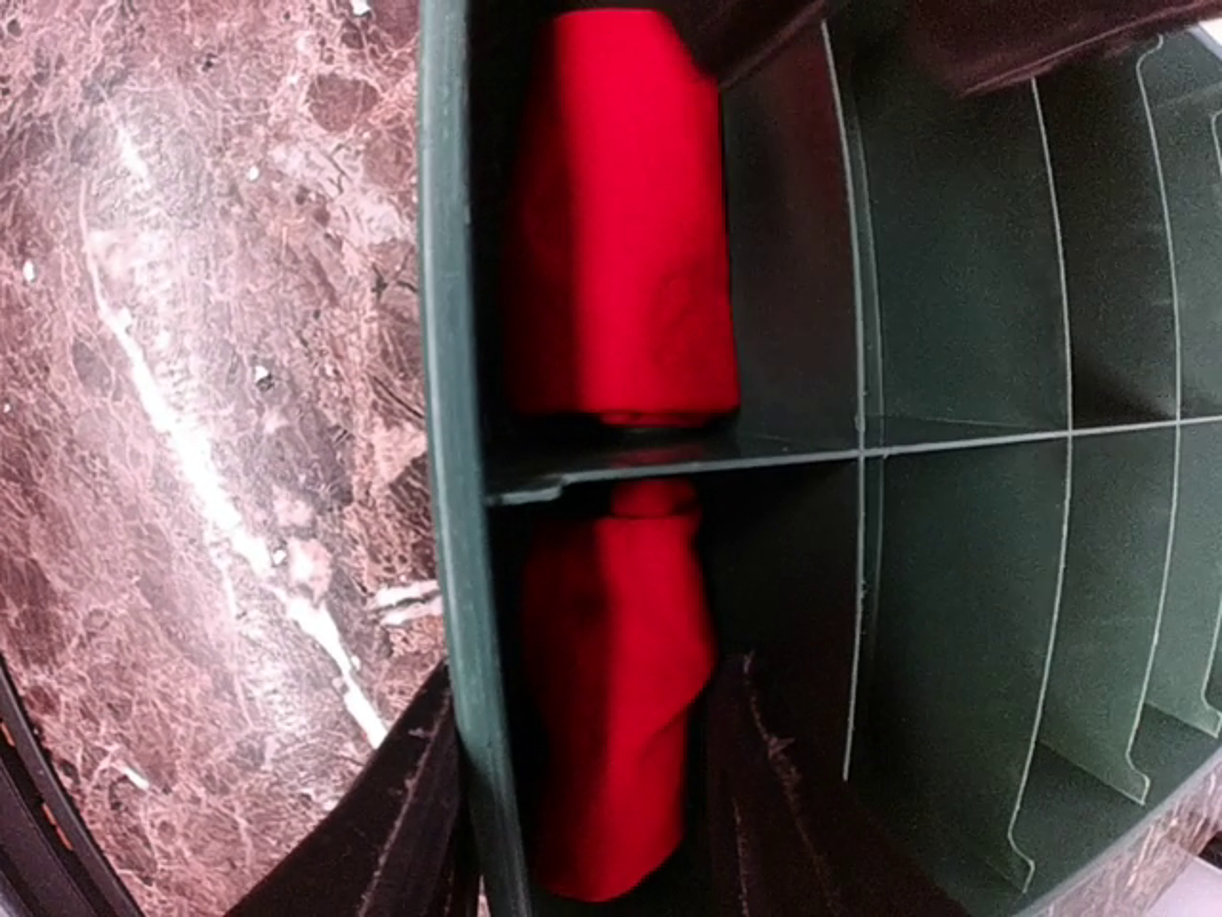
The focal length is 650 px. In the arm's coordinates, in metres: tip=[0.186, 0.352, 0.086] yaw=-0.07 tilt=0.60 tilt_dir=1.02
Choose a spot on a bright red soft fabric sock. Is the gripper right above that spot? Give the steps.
Bright red soft fabric sock: at (617, 262)
Where the gripper would land: (505, 563)
Gap right in the picture ≈ 0.011 m
Gap up in the picture ≈ 0.060 m
Picture right, in the arm's axes = (cos(yaw), sin(yaw)) = (cos(-0.07), sin(-0.07)) = (0.998, -0.070)
Picture up, in the arm's axes = (-sin(yaw), cos(yaw)) = (0.070, 0.998)
Move = gap right * picture right + gap up * picture up = 0.011 * (0.998, -0.070) + 0.060 * (0.070, 0.998) = (0.015, 0.059) m
New position = tip + move = (0.186, 0.352) + (0.015, 0.059) = (0.201, 0.411) m
Length of the move = sqrt(0.015^2 + 0.059^2) = 0.061 m
Lined up (within 0.02 m)? 0.061 >= 0.02, so no
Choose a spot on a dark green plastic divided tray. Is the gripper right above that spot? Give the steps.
Dark green plastic divided tray: at (961, 488)
Where the gripper would land: (505, 563)
Gap right in the picture ≈ 0.103 m
Gap up in the picture ≈ 0.017 m
Picture right, in the arm's axes = (cos(yaw), sin(yaw)) = (cos(-0.07), sin(-0.07)) = (0.998, -0.070)
Picture up, in the arm's axes = (-sin(yaw), cos(yaw)) = (0.070, 0.998)
Move = gap right * picture right + gap up * picture up = 0.103 * (0.998, -0.070) + 0.017 * (0.070, 0.998) = (0.104, 0.010) m
New position = tip + move = (0.186, 0.352) + (0.104, 0.010) = (0.290, 0.362) m
Length of the move = sqrt(0.104^2 + 0.010^2) = 0.104 m
Lined up (within 0.02 m)? 0.104 >= 0.02, so no
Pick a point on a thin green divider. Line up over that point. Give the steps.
Thin green divider: at (974, 533)
Where the gripper would land: (505, 563)
Gap right in the picture ≈ 0.104 m
Gap up in the picture ≈ 0.007 m
Picture right, in the arm's axes = (cos(yaw), sin(yaw)) = (cos(-0.07), sin(-0.07)) = (0.998, -0.070)
Picture up, in the arm's axes = (-sin(yaw), cos(yaw)) = (0.070, 0.998)
Move = gap right * picture right + gap up * picture up = 0.104 * (0.998, -0.070) + 0.007 * (0.070, 0.998) = (0.104, 0.000) m
New position = tip + move = (0.186, 0.352) + (0.104, 0.000) = (0.290, 0.352) m
Length of the move = sqrt(0.104^2 + 0.000^2) = 0.104 m
Lined up before the move (within 0.02 m)? 0.104 >= 0.02, so no
